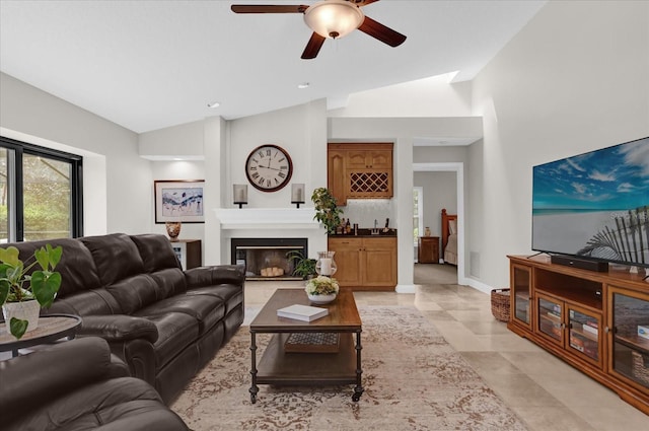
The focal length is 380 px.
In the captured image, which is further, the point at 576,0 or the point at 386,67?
the point at 386,67

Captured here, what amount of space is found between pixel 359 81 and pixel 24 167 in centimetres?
408

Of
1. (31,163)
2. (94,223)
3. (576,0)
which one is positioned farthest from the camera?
(94,223)

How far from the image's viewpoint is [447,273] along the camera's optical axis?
303 inches

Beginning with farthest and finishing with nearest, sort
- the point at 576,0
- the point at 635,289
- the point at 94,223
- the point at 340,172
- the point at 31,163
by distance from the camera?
1. the point at 340,172
2. the point at 94,223
3. the point at 31,163
4. the point at 576,0
5. the point at 635,289

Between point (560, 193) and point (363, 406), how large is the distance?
7.92 feet

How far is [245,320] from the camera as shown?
414 cm

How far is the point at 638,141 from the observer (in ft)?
8.09

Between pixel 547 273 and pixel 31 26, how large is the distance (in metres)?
4.58

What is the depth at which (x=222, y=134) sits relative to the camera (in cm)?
578

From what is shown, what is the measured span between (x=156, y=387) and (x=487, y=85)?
5584 millimetres

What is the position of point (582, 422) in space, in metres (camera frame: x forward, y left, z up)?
(2.10, -1.45, -1.16)

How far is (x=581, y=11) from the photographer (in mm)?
3449

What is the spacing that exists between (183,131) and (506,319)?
5146mm

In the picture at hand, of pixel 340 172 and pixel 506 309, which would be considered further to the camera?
pixel 340 172

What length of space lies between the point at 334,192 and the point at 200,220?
2315mm

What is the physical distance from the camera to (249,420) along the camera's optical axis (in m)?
2.11

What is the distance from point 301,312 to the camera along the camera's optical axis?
2.46 meters

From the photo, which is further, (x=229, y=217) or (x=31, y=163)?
(x=229, y=217)

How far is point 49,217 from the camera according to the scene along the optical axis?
4.42 meters

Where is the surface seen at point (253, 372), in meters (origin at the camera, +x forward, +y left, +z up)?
(2.30, 0.44, -0.96)

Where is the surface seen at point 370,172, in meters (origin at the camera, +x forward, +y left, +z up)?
(6.05, -0.74, 0.69)

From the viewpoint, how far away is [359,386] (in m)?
2.30
